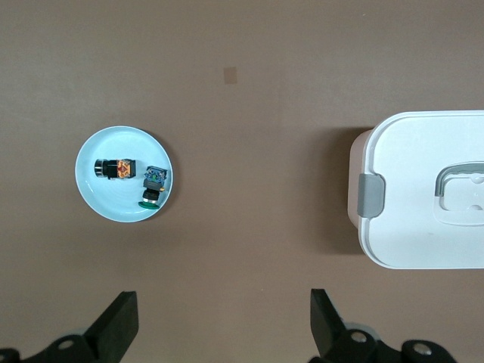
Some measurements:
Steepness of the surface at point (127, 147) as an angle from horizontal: 2°
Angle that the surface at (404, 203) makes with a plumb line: 89°
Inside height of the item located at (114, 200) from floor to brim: 16 millimeters
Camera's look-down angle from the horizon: 81°
